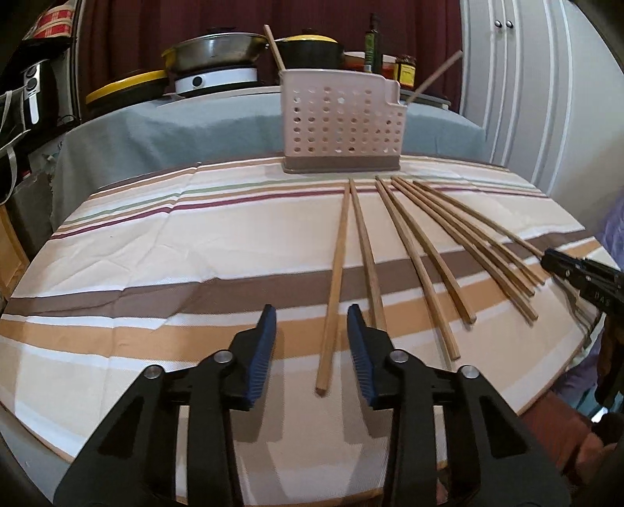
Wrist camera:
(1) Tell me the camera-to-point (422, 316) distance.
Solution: 13.7 centimeters
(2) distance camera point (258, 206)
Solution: 24.4 centimeters
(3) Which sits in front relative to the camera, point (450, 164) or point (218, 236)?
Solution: Point (218, 236)
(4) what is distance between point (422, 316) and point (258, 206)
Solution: 18.6 centimeters
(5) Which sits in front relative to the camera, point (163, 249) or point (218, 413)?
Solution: Point (218, 413)
